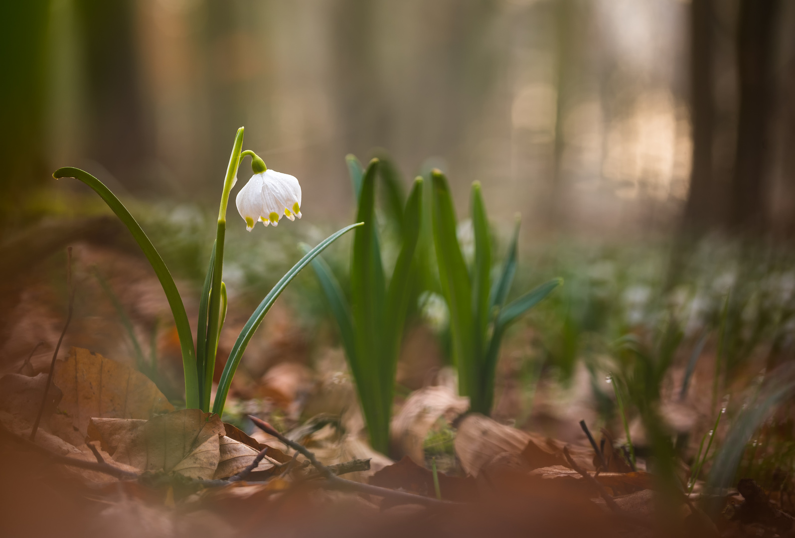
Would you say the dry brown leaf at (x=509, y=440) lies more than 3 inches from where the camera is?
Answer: yes
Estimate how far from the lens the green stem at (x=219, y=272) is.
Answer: It's about 16 centimeters away.
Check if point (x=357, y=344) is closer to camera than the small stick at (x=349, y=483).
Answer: no
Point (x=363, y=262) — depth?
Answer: Approximately 21 centimeters.
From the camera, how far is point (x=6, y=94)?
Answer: Around 15 centimeters.
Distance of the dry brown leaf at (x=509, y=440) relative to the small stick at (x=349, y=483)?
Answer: About 7 centimeters, straight-line.
